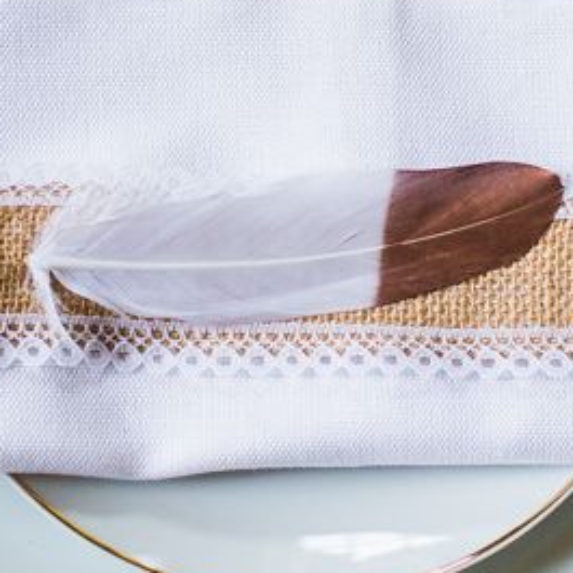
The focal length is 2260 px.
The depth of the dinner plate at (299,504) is 570 millimetres.
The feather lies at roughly 559 millimetres from the camera.
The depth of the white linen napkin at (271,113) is 568 millimetres.
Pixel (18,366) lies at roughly 555 millimetres from the camera.
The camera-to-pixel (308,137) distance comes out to 567 millimetres.
